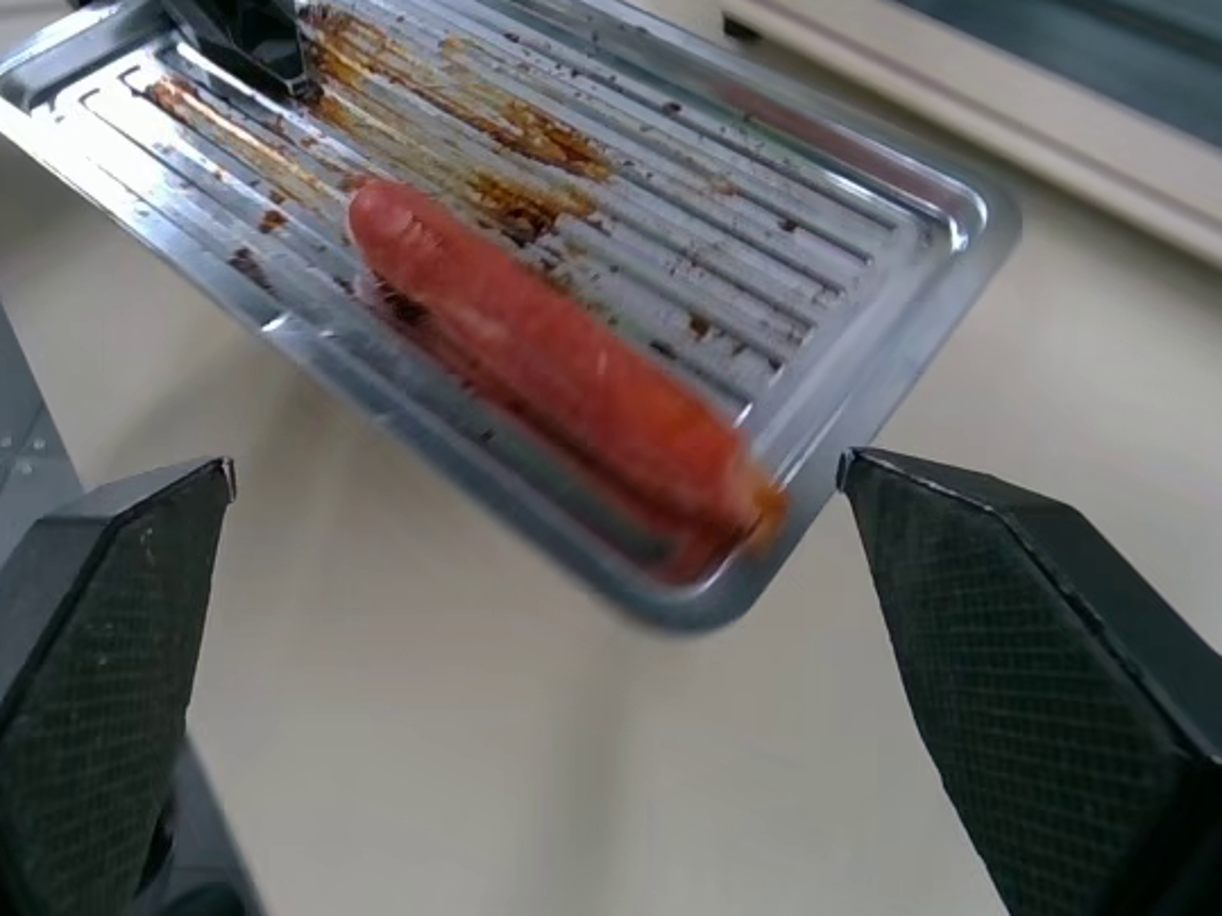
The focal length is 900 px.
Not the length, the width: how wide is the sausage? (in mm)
23 millimetres
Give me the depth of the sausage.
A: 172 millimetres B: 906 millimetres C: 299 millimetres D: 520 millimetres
A
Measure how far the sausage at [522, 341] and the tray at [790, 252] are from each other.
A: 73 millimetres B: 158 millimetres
A
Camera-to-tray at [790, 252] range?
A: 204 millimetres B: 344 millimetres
A
